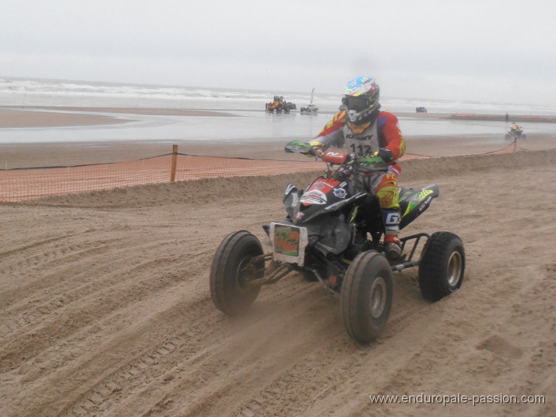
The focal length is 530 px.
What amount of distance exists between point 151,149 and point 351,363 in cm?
1572

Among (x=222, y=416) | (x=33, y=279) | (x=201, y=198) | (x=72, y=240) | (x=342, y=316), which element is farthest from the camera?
(x=201, y=198)

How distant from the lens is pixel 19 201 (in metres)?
7.99

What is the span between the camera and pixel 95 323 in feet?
14.8

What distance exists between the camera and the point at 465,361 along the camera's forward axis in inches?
155

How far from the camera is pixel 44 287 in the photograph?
509 cm

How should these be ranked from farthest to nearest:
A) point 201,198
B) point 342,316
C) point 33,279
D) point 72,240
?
1. point 201,198
2. point 72,240
3. point 33,279
4. point 342,316

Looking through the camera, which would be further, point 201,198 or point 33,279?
point 201,198

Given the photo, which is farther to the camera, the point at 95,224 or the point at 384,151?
the point at 95,224

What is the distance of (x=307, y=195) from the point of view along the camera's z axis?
14.9 ft

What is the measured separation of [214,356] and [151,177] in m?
8.48

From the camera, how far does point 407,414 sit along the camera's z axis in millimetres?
3363

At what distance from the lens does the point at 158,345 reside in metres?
4.22

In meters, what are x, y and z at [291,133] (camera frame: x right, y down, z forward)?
(0.73, -3.92, 27.69)

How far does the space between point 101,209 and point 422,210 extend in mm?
5058

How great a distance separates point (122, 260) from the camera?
5.74 meters

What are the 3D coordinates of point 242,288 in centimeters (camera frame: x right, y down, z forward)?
(-31, 70, 459)

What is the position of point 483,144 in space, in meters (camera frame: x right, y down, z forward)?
(10.12, -3.14, 26.00)

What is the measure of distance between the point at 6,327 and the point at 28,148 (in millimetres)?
14442

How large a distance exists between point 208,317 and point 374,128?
7.67ft

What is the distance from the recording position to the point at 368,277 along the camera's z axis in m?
3.96

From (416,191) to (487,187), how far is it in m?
6.12
